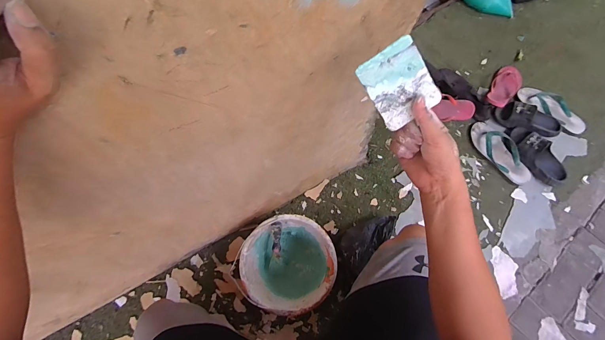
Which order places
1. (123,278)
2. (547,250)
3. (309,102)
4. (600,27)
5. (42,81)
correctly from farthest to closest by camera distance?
(600,27) > (547,250) > (123,278) > (309,102) > (42,81)

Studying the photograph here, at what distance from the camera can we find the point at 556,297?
0.921 metres

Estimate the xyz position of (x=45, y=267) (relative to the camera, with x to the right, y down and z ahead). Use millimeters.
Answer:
(-517, 197, 595)

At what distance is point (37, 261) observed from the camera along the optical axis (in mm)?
562

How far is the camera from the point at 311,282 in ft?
2.911

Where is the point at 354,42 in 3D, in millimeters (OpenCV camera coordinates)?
(86, -210, 486)

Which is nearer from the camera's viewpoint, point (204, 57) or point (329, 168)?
point (204, 57)

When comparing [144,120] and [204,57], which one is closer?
[204,57]

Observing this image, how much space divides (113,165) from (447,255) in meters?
0.502

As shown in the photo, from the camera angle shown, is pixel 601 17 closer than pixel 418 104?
No

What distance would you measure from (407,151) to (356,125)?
13.72 inches

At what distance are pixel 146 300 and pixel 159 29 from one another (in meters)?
0.890

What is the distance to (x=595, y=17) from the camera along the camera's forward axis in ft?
4.357

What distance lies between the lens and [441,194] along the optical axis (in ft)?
1.379

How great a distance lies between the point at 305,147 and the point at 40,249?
1.813 feet

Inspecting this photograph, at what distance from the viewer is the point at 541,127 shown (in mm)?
1057

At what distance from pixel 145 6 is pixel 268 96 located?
0.228m

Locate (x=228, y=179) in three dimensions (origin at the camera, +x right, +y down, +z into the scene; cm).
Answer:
(-16.2, 2.0, 65.0)

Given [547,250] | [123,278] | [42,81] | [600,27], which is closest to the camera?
[42,81]

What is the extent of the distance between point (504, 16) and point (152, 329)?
174.8 centimetres

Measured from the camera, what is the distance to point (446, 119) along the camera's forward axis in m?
1.093

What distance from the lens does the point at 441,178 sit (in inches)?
16.41

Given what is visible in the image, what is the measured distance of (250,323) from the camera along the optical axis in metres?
0.891
